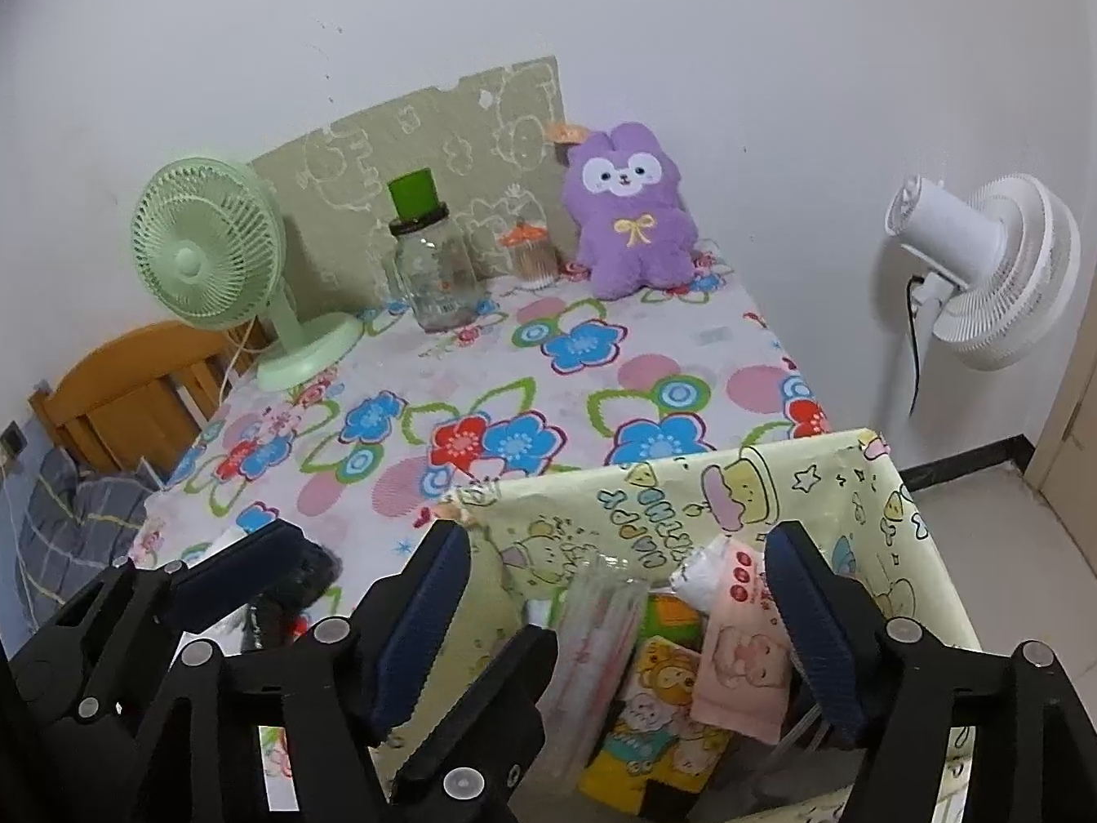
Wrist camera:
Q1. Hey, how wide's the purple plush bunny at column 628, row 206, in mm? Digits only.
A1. 131

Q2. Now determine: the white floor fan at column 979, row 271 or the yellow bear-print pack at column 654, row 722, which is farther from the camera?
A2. white floor fan

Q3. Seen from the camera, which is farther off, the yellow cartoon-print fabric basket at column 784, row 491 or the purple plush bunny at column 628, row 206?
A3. purple plush bunny

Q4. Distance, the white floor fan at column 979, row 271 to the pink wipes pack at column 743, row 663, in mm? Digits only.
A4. 609

